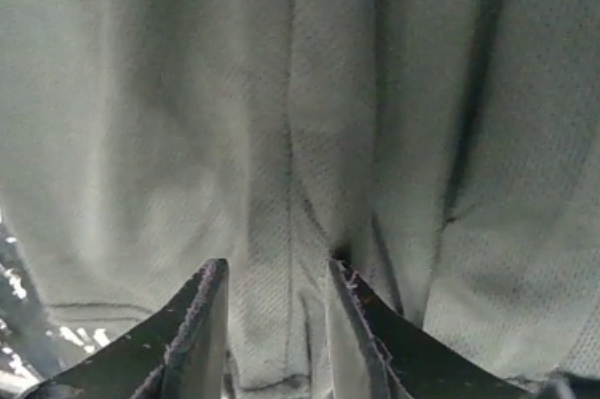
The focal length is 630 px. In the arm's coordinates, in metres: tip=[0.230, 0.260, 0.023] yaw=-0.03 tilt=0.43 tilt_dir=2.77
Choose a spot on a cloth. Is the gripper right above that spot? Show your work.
Cloth: at (455, 48)
Spot straight below the gripper: (288, 252)
Error right in the image ≈ 0.030 m
Error up in the image ≈ 0.059 m
Image right, in the arm's axes = (cos(yaw), sin(yaw)) = (cos(-0.03), sin(-0.03)) = (1.000, -0.030)
Image up, in the arm's axes = (-sin(yaw), cos(yaw)) = (0.030, 1.000)
Move = error right × image right + error up × image up = 0.030 × (1.000, -0.030) + 0.059 × (0.030, 1.000) = (0.032, 0.058) m
Goal = tip + move = (0.230, 0.260) + (0.032, 0.058) = (0.262, 0.318) m
Distance to move = √(0.032² + 0.058²) = 0.066 m
Lined up (within 0.02 m)? 0.066 ≥ 0.02, so no
